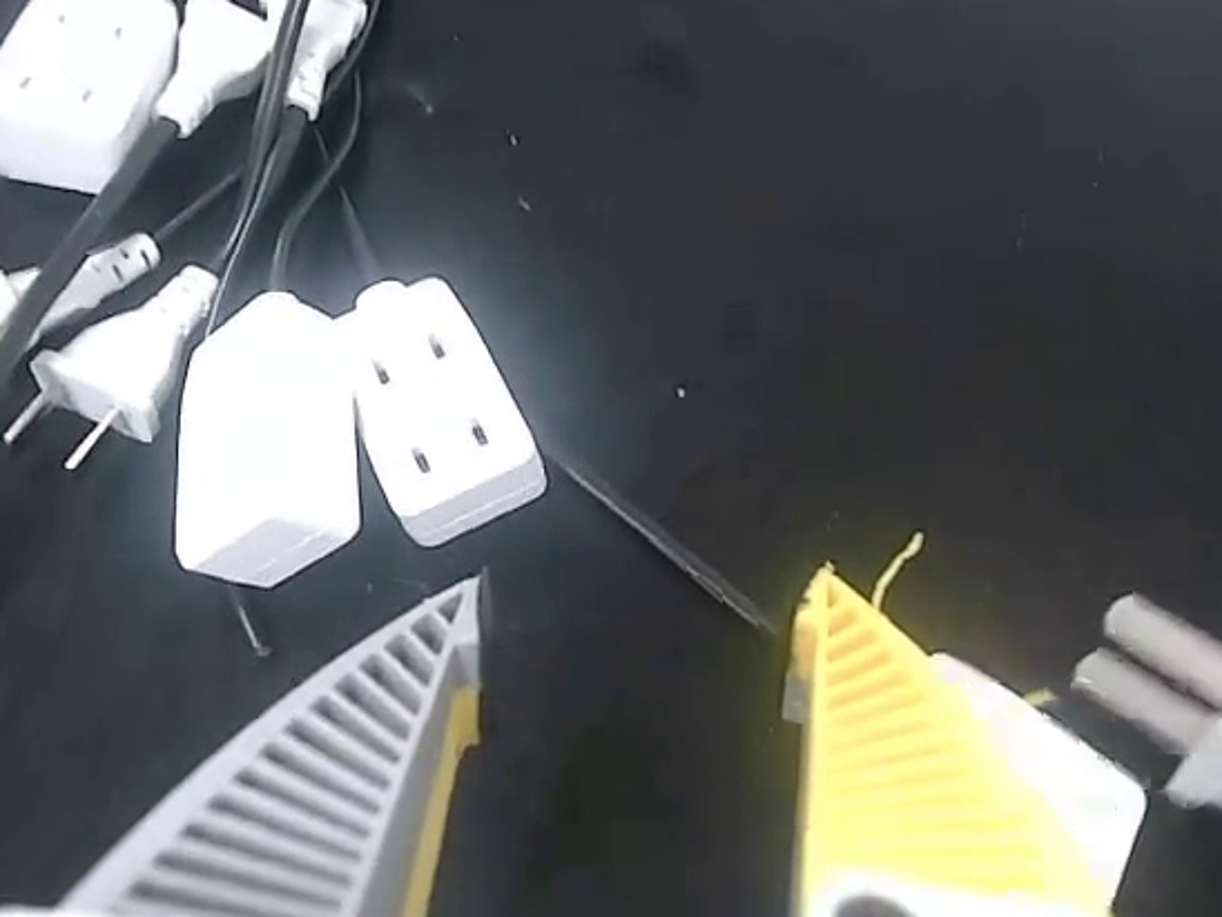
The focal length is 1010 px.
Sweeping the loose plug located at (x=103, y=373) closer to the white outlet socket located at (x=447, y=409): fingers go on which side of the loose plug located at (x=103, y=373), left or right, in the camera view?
left
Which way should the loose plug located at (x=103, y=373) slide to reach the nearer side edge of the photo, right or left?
left
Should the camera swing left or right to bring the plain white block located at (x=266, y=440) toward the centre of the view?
left
